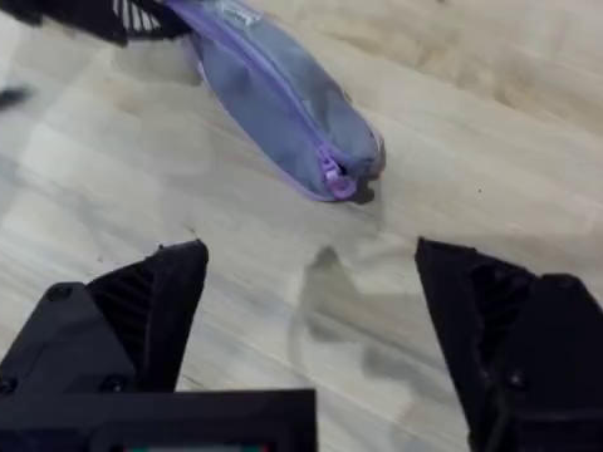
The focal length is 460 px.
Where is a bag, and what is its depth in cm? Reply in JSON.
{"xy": [277, 92], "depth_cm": 31.9}
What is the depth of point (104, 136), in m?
0.444
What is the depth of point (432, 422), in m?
0.382
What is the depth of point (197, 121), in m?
0.429
